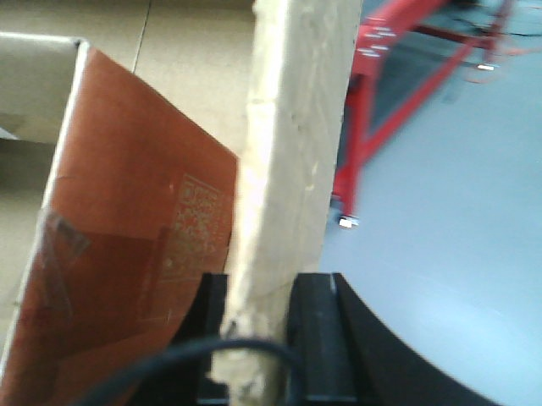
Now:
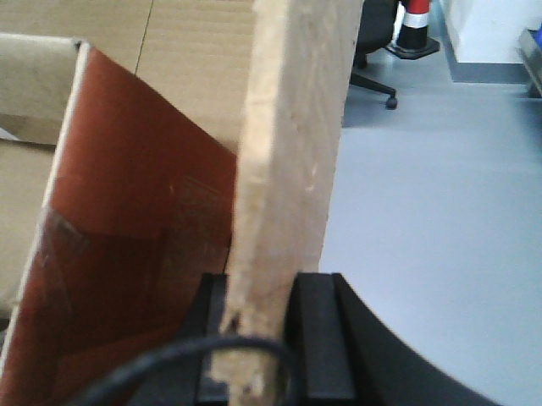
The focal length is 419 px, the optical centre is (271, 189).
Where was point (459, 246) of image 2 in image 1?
[459, 245]
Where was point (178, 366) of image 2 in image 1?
on the gripper
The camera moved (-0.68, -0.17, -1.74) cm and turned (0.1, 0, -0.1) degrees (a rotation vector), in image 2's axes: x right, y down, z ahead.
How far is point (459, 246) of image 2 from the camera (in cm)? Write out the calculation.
In image 1: (459, 245)
Lens distortion: small
With the camera's turn undone = (459, 245) rotated by (-0.1, 0, 0.1) degrees = (459, 246)
Disparity in x = 459 - 459 = 0 px, too small to triangulate
Depth by eye: about 114.5 cm
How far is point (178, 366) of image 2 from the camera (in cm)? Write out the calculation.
In image 1: it moves with the camera, so can't triangulate
Depth by eye: about 7.5 cm
